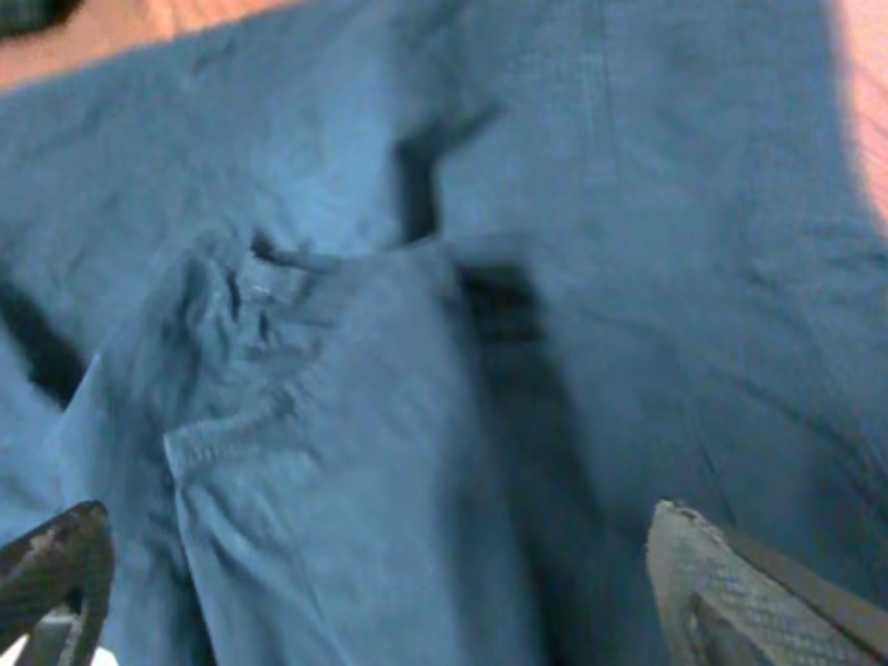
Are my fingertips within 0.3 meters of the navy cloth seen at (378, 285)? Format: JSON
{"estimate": true}

